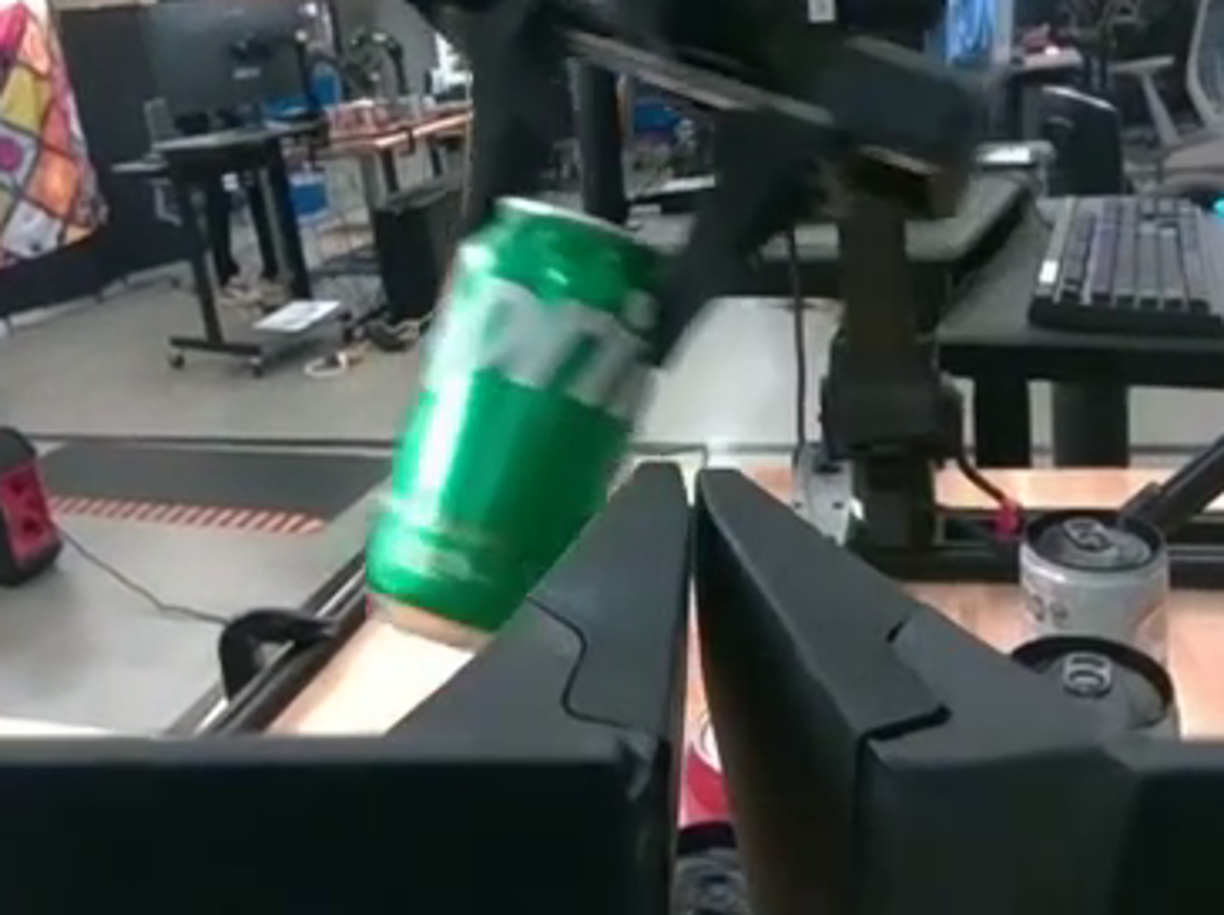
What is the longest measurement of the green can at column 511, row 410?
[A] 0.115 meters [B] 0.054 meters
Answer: [A]
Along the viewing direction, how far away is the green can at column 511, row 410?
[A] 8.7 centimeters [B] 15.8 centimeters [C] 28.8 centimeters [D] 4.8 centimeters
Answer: [C]
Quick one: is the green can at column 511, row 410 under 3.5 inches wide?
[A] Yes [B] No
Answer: [A]
